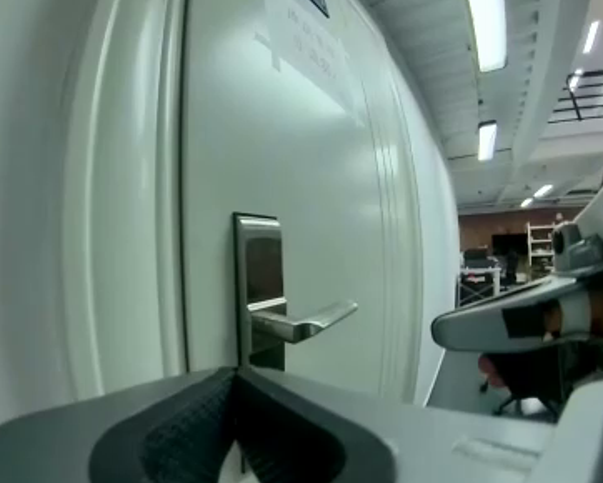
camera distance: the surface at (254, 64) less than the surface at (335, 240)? yes
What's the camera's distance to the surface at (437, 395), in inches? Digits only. 64.9
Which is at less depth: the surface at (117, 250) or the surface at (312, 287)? surface at (117, 250)
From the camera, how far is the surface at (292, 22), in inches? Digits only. 16.0
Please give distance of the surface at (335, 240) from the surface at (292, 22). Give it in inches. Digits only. 16.8
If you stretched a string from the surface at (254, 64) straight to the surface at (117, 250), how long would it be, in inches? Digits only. 12.1
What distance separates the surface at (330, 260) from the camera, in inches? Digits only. 16.5
